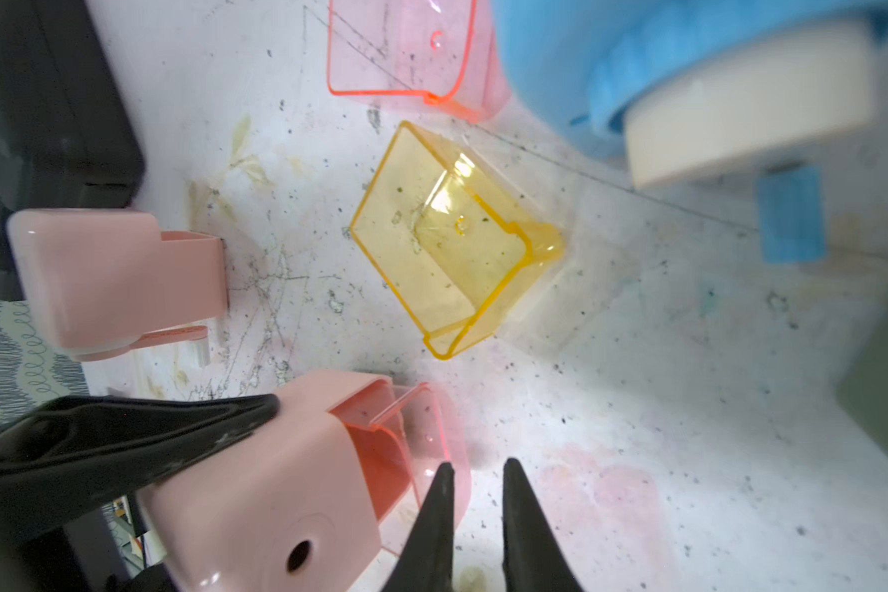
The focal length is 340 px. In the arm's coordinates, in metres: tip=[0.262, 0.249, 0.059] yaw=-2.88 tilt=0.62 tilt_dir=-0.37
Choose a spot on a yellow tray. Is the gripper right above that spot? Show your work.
Yellow tray: at (457, 247)
Spot straight below the gripper: (531, 415)
Error right in the image: about -0.031 m
Error up in the image: about 0.061 m
Image right, in the arm's axes = (cos(yaw), sin(yaw)) = (cos(-2.88), sin(-2.88)) = (-0.966, -0.259)
Image up, in the arm's axes = (-sin(yaw), cos(yaw)) = (0.259, -0.966)
Move = error right * image right + error up * image up = -0.031 * (-0.966, -0.259) + 0.061 * (0.259, -0.966) = (0.046, -0.051) m
Goal = tip + move = (0.262, 0.249) + (0.046, -0.051) = (0.308, 0.198) m
Length of the move = sqrt(0.046^2 + (-0.051)^2) = 0.069 m
Lined up (within 0.02 m)? 0.069 >= 0.02, so no
